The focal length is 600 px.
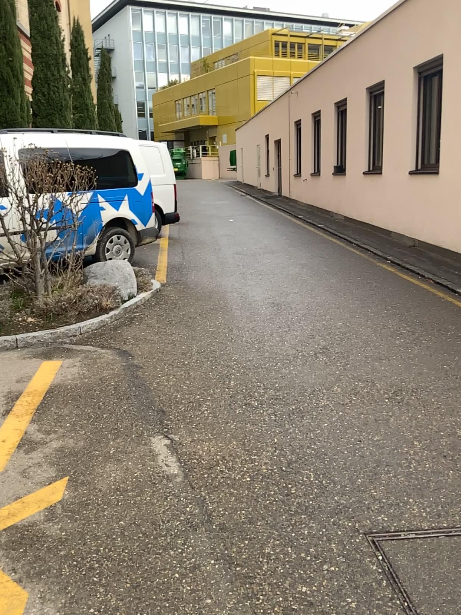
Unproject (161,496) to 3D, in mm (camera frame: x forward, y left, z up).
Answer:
(2816, 319, -872)

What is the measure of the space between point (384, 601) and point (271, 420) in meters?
1.50

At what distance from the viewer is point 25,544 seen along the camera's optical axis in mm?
2471

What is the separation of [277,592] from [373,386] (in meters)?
2.13

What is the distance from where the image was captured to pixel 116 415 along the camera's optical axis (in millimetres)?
3682

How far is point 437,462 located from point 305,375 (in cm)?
134

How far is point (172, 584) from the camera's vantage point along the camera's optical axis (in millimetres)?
2269

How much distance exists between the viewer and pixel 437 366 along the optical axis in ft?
14.8

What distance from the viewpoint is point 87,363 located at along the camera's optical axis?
4558mm

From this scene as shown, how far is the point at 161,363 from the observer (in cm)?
454

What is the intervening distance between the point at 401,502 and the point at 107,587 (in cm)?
136

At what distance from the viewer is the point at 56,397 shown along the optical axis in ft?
12.9

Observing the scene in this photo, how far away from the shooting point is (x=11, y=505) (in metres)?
2.21

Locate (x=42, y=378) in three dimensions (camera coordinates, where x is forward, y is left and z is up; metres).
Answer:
(4.26, 1.32, -0.49)

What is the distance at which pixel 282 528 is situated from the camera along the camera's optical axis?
2.60 meters

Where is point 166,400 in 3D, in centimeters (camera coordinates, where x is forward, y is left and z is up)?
(389, 41, -60)

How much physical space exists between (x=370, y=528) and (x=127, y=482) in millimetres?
1143
